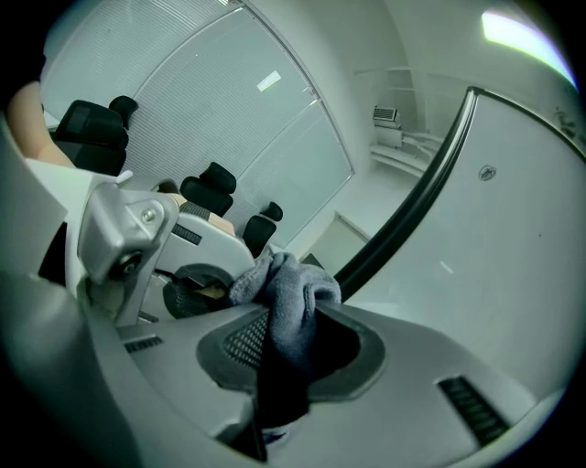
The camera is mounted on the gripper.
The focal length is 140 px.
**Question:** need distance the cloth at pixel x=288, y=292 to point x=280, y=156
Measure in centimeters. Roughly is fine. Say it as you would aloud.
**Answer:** one hundred thirty-eight centimetres

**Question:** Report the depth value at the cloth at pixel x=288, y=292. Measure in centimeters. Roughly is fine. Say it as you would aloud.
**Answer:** eight centimetres

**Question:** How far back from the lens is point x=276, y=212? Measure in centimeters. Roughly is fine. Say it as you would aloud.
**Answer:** one hundred fifty-one centimetres

